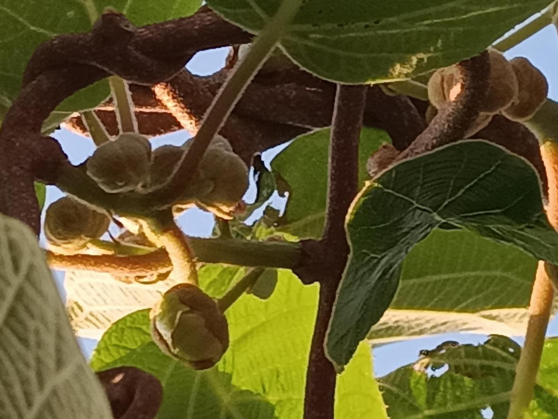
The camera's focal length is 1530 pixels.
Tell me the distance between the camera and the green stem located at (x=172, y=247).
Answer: 273 millimeters
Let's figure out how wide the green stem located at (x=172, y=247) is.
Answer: 4 millimeters
